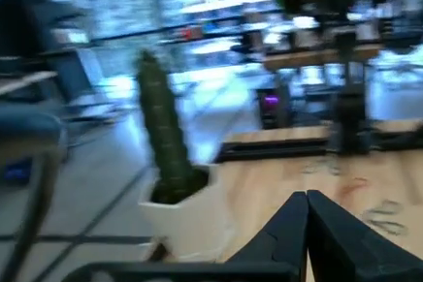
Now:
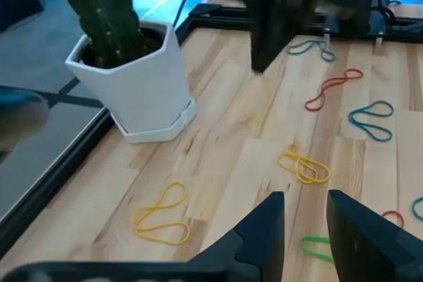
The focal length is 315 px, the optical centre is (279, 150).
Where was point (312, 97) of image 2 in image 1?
hidden
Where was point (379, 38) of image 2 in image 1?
[372, 151]
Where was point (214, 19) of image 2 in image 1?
[238, 154]
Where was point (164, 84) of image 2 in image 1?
[214, 211]
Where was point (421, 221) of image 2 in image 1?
out of view
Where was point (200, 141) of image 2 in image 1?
hidden
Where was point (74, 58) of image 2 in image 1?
[146, 199]
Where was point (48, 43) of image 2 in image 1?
[74, 189]
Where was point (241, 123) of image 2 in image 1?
hidden
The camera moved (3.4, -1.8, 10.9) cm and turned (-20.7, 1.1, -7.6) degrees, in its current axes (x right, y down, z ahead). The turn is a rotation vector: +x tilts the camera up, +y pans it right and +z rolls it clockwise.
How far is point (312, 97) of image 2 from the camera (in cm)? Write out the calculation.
Same point in image 1: hidden, so can't triangulate
Depth by eye ≈ 53.7 cm
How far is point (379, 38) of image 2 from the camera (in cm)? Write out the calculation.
Same point in image 1: (372, 151)
Lens distortion: small
Without the rotation = (372, 151) rotated by (20.7, -1.1, 7.6) degrees = (378, 46)
Shift in y = 46 − 38 = 8 px, too small to triangulate
Depth by eye ≈ 63.6 cm
